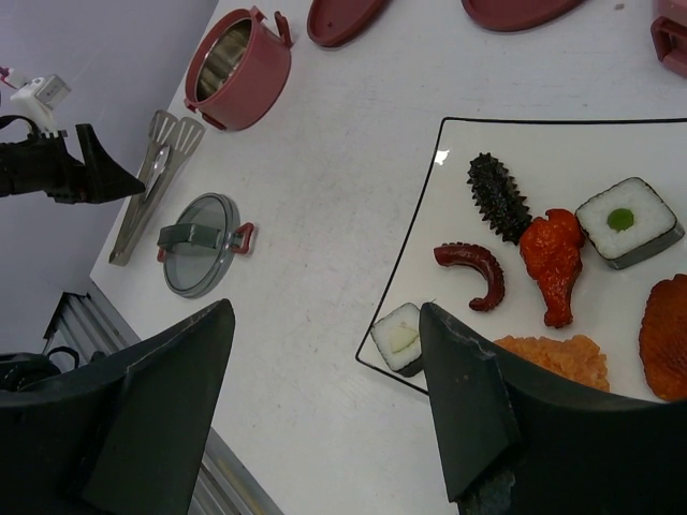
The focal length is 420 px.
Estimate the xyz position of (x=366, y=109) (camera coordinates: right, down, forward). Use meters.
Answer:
(0.024, -0.165, 0.450)

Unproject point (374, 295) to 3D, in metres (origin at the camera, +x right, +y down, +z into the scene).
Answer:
(0.027, 0.028, 0.373)

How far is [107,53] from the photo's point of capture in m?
0.742

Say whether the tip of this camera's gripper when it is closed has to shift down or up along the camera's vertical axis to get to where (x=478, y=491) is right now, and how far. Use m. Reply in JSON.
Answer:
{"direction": "down", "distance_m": 0.032}

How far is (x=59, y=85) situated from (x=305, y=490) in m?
0.548

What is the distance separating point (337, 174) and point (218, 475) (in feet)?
1.103

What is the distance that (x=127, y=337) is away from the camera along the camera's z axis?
2.052ft

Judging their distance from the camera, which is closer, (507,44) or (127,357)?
(127,357)

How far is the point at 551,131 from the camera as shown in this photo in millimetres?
315

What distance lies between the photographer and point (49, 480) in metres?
0.060

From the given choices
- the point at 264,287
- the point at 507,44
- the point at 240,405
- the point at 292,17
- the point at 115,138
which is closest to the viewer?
the point at 507,44

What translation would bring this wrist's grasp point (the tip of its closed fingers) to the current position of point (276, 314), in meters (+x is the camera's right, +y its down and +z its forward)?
(-0.064, 0.037, 0.293)

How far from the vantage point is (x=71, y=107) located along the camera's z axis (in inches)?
28.72

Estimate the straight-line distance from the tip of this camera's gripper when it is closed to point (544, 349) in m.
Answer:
0.152

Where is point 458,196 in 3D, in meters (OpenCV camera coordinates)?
(0.095, -0.055, 0.348)

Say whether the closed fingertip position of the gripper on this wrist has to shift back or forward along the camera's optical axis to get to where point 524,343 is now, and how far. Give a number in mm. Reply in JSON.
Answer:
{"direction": "forward", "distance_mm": 102}

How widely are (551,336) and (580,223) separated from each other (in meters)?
0.075

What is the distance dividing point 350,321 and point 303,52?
38.4 centimetres

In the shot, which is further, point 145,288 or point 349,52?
point 145,288

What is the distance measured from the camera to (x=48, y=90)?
1.653 feet

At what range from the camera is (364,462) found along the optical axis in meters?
0.331

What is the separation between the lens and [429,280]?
13.42 inches

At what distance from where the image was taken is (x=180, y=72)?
83.2 cm

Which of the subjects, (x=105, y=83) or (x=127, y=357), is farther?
(x=105, y=83)

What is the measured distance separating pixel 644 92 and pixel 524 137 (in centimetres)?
8.0

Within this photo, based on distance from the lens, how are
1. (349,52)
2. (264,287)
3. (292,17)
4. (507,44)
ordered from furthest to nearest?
1. (292,17)
2. (349,52)
3. (264,287)
4. (507,44)

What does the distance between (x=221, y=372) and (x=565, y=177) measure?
27.5cm
